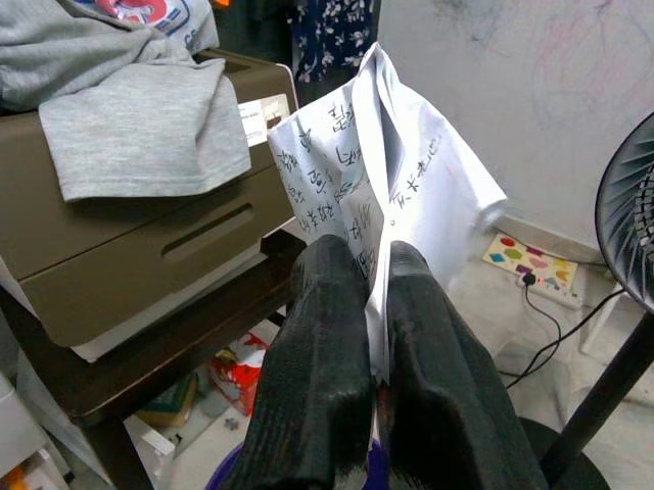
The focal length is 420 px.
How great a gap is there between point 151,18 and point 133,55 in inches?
4.27

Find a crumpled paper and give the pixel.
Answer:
(383, 174)

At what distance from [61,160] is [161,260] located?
0.13 metres

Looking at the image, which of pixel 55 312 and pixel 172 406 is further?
pixel 172 406

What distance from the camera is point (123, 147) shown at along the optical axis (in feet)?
1.13

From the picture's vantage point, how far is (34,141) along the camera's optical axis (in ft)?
1.06

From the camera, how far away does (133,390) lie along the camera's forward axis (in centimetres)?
48.0

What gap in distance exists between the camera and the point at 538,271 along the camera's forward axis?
1.30m

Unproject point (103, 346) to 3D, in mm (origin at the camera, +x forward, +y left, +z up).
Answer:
(487, 259, -126)

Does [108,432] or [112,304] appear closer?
[112,304]

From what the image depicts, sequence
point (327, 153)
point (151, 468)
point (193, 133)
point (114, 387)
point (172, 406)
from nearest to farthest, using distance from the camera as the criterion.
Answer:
point (327, 153)
point (193, 133)
point (114, 387)
point (151, 468)
point (172, 406)

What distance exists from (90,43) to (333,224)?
1.208ft

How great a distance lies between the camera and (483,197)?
8.1 centimetres

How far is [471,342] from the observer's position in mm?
63

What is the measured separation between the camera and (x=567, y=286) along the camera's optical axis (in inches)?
49.30

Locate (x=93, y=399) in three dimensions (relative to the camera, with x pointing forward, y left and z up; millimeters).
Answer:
(458, 255, -177)

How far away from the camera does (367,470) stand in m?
0.07

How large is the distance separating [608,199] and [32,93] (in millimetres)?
548
